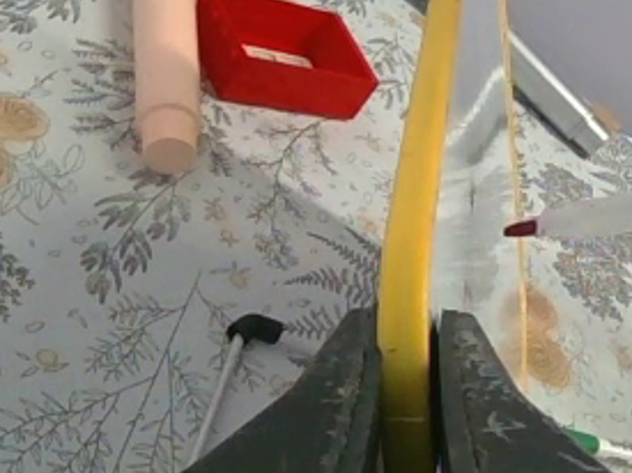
Where along the depth axis is pixel 405,375, counting from the camera?
Answer:
Roughly 121 mm.
Next, the distance between pixel 19,458 and pixel 178,8.
Answer:
Roughly 273 mm.
What's the distance to pixel 19,458 from the camera position?
Answer:
Roughly 348 mm.
How far is pixel 168,455 from me, looking through this camera?
Answer:
Roughly 379 mm.
